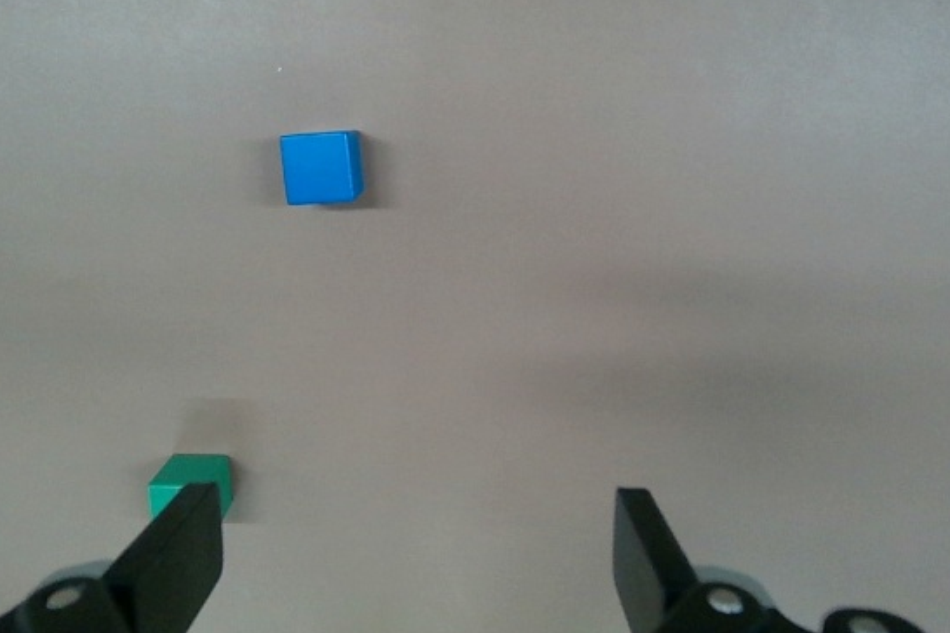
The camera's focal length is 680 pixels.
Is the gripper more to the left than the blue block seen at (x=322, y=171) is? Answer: no
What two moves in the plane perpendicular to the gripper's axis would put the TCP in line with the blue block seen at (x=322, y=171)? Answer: Move the gripper 9.1 centimeters to the left and 8.6 centimeters up.
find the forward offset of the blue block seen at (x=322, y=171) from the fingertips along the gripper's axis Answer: 33.5 centimeters from the fingertips.
